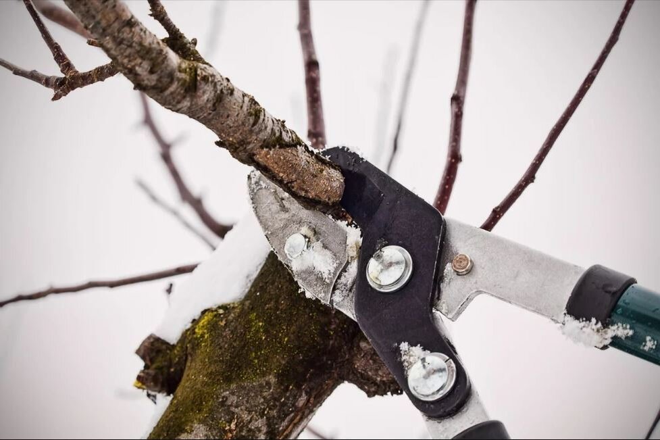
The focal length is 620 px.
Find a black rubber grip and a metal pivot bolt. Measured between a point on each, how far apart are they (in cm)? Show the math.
Black rubber grip: pixel (598, 293), depth ≈ 32.9 cm
Metal pivot bolt: pixel (432, 376), depth ≈ 34.9 cm
Gap across the image ≈ 9.9 cm
Depth gap = 34.9 - 32.9 = 2.0 cm
Straight-line distance = √(gap across the image² + depth gap²) = √(9.9² + 2.0²) = 10.1 cm
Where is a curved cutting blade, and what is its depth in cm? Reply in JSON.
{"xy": [319, 247], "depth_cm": 39.6}
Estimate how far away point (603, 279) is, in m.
0.332
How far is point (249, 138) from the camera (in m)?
0.299
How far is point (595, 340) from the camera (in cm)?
32.8
